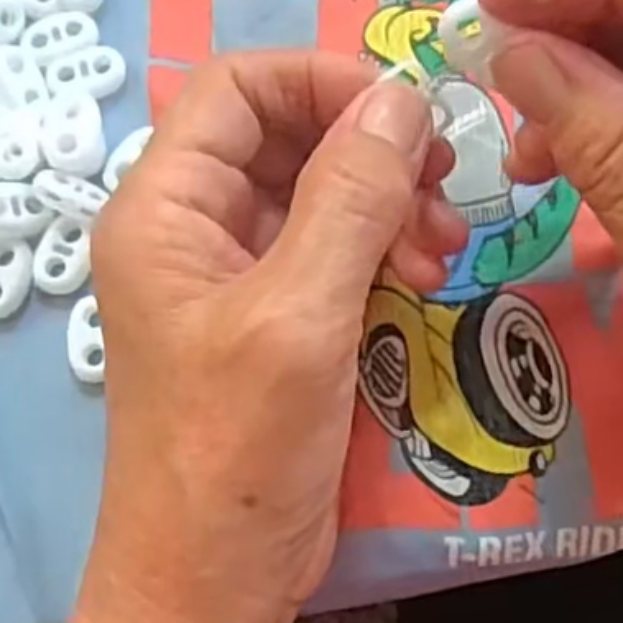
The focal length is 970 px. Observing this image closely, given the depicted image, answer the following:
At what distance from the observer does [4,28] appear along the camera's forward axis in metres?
0.271

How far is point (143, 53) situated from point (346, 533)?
0.145 metres

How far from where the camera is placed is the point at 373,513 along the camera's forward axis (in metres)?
0.245

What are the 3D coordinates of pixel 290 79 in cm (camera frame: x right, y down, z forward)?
(-0.5, -5.2, 21.5)

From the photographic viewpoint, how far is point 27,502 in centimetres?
24.9

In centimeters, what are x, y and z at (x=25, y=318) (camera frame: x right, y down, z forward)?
(-7.7, 0.2, 26.1)

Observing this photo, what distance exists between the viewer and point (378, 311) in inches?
10.17

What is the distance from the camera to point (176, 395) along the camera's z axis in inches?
7.39

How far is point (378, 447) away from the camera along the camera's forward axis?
24.9cm

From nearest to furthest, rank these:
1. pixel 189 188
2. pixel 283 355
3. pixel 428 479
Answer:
pixel 283 355, pixel 189 188, pixel 428 479

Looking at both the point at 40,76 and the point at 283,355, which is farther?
the point at 40,76

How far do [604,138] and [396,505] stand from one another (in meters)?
0.106

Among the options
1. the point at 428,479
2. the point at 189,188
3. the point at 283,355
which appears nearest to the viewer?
the point at 283,355

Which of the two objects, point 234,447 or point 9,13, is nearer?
point 234,447

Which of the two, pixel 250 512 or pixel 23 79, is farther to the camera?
pixel 23 79

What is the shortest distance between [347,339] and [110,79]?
129 millimetres

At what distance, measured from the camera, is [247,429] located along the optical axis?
0.593 ft

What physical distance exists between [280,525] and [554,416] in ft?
0.320

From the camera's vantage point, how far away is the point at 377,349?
0.841ft

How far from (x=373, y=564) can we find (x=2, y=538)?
0.306 feet

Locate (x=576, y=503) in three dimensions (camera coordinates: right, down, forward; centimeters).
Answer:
(6.7, 4.9, 25.2)

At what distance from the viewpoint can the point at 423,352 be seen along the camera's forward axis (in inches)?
10.18

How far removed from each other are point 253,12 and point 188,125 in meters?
0.090
